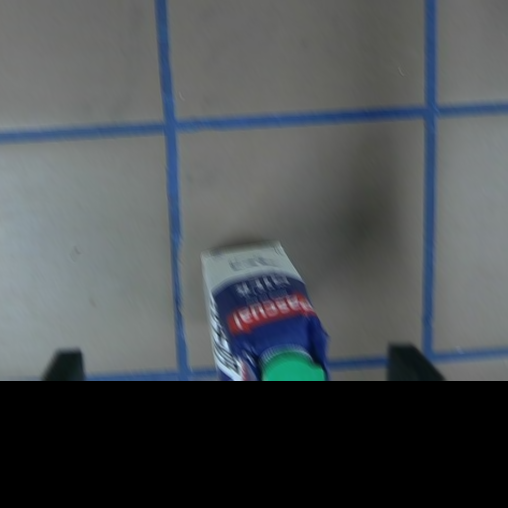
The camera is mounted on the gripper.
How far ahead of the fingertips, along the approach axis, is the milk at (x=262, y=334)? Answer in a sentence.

Depth-wise, along the approach, the milk at (x=262, y=334) lies in front of the fingers by 12.9 centimeters.

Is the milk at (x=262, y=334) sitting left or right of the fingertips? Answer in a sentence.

In the photo, the milk at (x=262, y=334) is found to the right of the gripper.

